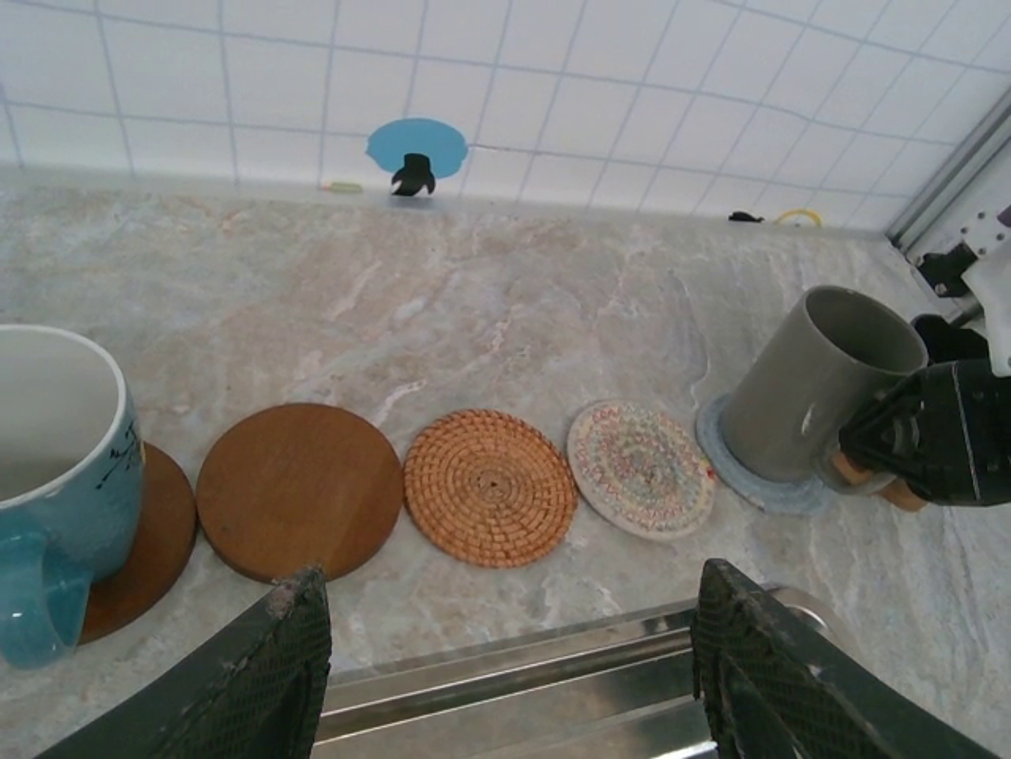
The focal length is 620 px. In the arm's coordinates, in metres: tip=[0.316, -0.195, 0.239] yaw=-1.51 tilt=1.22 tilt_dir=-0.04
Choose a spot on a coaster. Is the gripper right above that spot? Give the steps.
Coaster: at (776, 494)
Spot straight below the gripper: below the picture
Gap right in the picture ~ 0.255 m
Gap up in the picture ~ 0.188 m
Picture right, in the arm's axes = (cos(yaw), sin(yaw)) = (cos(-1.51), sin(-1.51)) = (0.061, -0.998)
Picture up, in the arm's axes = (-sin(yaw), cos(yaw)) = (0.998, 0.061)
Move = gap right * picture right + gap up * picture up = 0.255 * (0.061, -0.998) + 0.188 * (0.998, 0.061) = (0.203, -0.243) m
Target = tip + move = (0.316, -0.195) + (0.203, -0.243) = (0.519, -0.438) m
Distance to move = sqrt(0.203**2 + (-0.243)**2) = 0.317 m
Lined up (within 0.02 m)? 0.317 >= 0.02, so no
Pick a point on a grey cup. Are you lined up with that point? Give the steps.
Grey cup: at (814, 380)
Spot straight below the gripper: below the picture
Gap right in the picture ~ 0.225 m
Gap up in the picture ~ 0.206 m
Picture right, in the arm's axes = (cos(yaw), sin(yaw)) = (cos(-1.51), sin(-1.51)) = (0.061, -0.998)
Picture up, in the arm's axes = (-sin(yaw), cos(yaw)) = (0.998, 0.061)
Move = gap right * picture right + gap up * picture up = 0.225 * (0.061, -0.998) + 0.206 * (0.998, 0.061) = (0.219, -0.212) m
Target = tip + move = (0.316, -0.195) + (0.219, -0.212) = (0.535, -0.407) m
Distance to move = sqrt(0.219**2 + (-0.212)**2) = 0.305 m
Lined up (within 0.02 m)? 0.305 >= 0.02, so no
